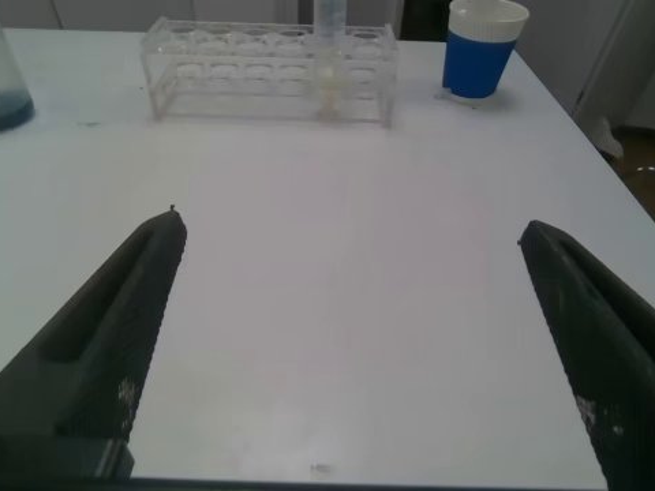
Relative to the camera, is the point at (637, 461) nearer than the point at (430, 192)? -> Yep
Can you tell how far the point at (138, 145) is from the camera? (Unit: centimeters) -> It's about 40.4 cm away.
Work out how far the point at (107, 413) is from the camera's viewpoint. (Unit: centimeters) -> Maybe 7.7 cm.
